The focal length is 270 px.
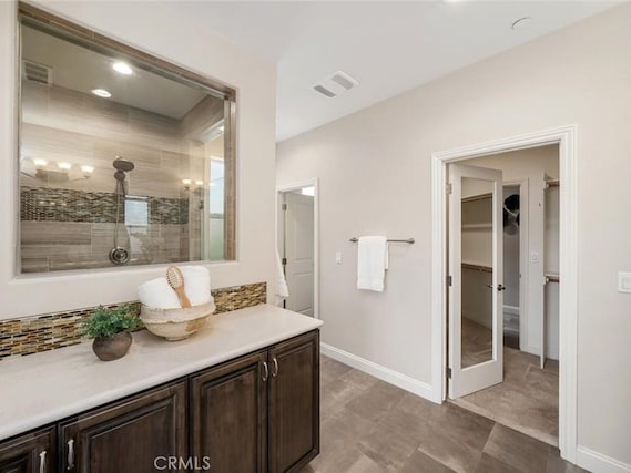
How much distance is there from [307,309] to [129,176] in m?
3.31

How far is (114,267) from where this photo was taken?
1.53 m

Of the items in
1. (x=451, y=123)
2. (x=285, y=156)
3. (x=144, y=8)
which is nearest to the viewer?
(x=144, y=8)

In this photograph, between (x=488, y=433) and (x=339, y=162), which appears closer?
(x=488, y=433)

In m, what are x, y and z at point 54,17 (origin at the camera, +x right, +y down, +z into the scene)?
(-1.32, -1.11, 1.28)

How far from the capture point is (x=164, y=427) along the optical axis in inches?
40.8

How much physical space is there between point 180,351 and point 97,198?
1.48 m

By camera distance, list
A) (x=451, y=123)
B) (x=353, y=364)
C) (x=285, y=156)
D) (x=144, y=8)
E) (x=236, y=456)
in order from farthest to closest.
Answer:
(x=285, y=156) → (x=353, y=364) → (x=451, y=123) → (x=144, y=8) → (x=236, y=456)

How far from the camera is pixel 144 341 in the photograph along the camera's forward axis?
133 centimetres

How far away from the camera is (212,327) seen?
1.55 metres

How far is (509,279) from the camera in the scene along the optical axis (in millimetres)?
4025

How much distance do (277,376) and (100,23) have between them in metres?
2.12

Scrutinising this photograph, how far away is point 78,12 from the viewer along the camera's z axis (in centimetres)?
131

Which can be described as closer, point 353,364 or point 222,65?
point 222,65

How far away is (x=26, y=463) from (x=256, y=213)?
5.23ft

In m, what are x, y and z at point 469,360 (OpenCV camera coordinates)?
(1.44, 1.17, 2.65)

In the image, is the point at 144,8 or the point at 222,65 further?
the point at 222,65

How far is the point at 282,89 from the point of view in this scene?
2.57 metres

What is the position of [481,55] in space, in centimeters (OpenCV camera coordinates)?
(126, -139, 216)

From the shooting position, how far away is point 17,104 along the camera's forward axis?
117 centimetres

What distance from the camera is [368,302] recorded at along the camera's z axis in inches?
117

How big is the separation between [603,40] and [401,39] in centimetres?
118

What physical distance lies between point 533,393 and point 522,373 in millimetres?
380
